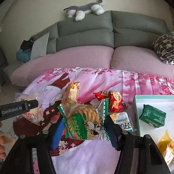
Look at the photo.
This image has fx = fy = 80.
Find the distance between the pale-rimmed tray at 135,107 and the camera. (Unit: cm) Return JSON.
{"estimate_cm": 17}
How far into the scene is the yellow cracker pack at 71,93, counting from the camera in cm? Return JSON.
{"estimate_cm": 22}
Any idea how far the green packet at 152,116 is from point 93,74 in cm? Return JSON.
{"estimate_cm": 27}
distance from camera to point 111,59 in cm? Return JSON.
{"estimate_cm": 56}
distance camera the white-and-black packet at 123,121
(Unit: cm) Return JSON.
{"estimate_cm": 15}
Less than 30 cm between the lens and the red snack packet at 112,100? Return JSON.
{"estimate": true}
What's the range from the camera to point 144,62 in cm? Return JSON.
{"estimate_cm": 39}
